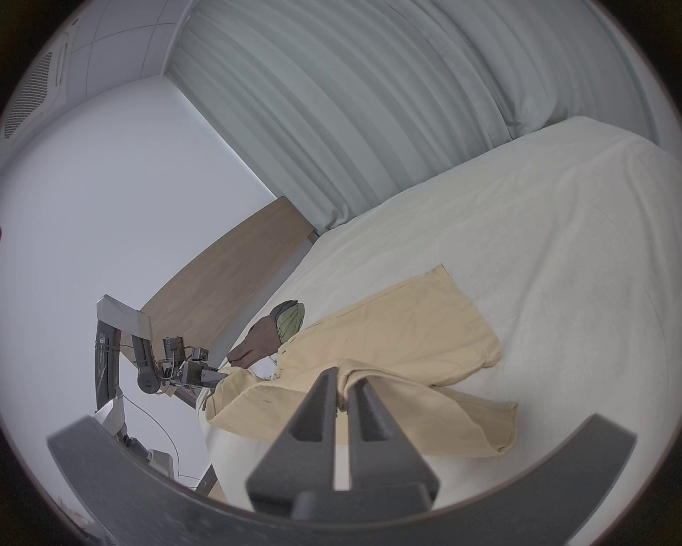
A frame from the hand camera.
1. Say the depth of the point at (378, 255).
Roughly 59.2 cm.
2. Does the point at (283, 340) fall at a range of less than 30 cm from the camera?
Nope.
3. Compute the norm of the vector from the point at (277, 176) to the point at (269, 175).
Roughly 7.0 cm.
